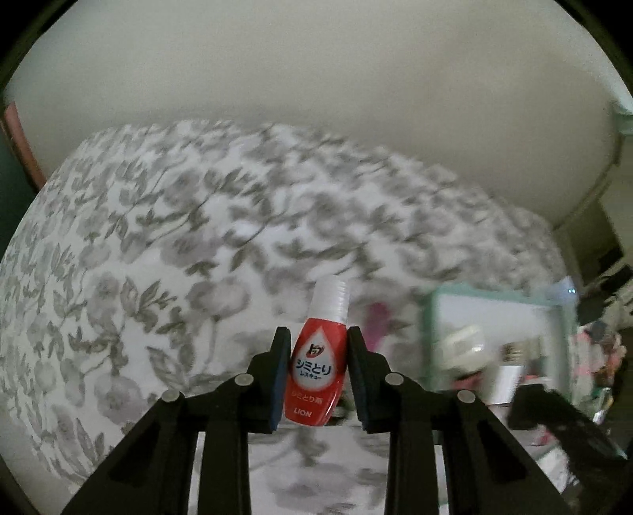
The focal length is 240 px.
<question>I want to know how far the surface at (174,125) is from the camera. Tell me briefly.</question>
<answer>Around 37.9 centimeters.</answer>
<question>ok so the surface at (305,205) and the surface at (227,250), which one is further away from the camera in this shot
Tell me briefly.</question>
<answer>It would be the surface at (305,205).</answer>
<question>Which of the two, the surface at (147,242) or the surface at (448,342), is further from the camera? Tell me briefly.</question>
<answer>Looks like the surface at (147,242).</answer>
